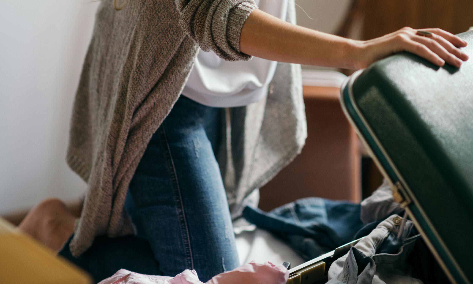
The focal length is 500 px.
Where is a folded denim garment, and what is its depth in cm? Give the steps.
Location: (310, 224)
Opposite edges: (245, 218), (362, 226)
Span in the image = sqrt((362 - 245)^2 + (226 - 218)^2) = 117 px
Physical span ≈ 21.0 cm
Depth = focal length * physical span / span in the image = 500 * 21.0 / 117 = 89.7 cm
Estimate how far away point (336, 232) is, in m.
0.840
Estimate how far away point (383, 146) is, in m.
0.521
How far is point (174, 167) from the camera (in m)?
0.772
